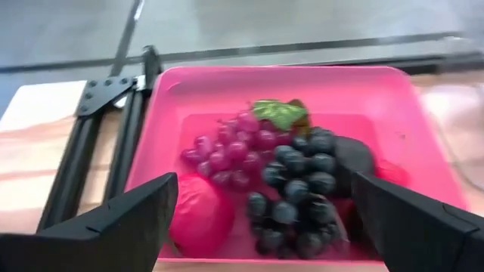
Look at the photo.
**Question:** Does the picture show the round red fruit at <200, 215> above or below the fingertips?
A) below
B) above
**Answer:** A

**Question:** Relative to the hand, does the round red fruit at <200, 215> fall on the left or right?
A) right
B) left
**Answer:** B

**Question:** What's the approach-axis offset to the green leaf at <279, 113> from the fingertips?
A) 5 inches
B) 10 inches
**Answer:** A

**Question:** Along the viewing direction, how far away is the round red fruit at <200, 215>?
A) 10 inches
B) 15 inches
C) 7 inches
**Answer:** C

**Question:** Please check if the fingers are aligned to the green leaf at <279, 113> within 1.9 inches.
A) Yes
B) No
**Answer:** A

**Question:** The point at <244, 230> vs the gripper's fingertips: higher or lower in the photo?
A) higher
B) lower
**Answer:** B

